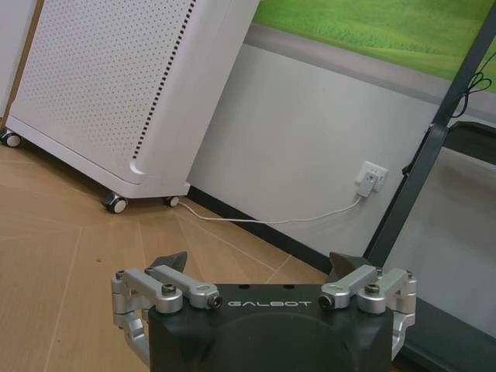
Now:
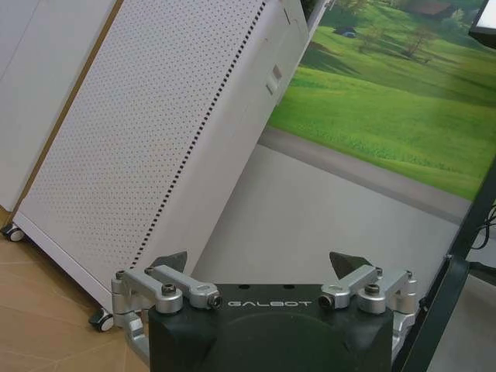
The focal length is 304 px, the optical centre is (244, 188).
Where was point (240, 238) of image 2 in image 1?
[233, 139]
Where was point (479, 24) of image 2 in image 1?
out of view
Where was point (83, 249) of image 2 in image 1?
[84, 142]
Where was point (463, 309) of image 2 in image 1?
[438, 180]
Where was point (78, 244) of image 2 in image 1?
[79, 138]
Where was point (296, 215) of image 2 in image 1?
[287, 111]
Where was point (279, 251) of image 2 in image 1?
[272, 147]
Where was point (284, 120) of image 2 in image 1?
[272, 16]
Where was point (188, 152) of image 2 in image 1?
[181, 31]
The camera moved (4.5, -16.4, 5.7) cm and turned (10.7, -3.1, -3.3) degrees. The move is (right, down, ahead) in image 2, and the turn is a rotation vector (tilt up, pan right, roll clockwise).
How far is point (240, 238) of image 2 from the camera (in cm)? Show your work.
Match in image 1: (233, 139)
Lens distortion: small
Without the rotation = (233, 139) rotated by (-10.7, 3.1, 3.3) degrees = (251, 196)
Parallax in y = 196 − 238 = -42 px
Pixels from centre = 196 − 188 = 8 px
Depth = (focal length × move down − pixels from centre × move ahead) / parallax = (304 × (-16.4) − 8 × 5.7) / (-42) = (-4985.6 − 45.6) / (-42) = -5031.2 / (-42) = 119.8 cm
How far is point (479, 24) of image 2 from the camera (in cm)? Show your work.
Match in image 1: out of view, so can't triangulate
Depth by eye ≈ 80.2 cm
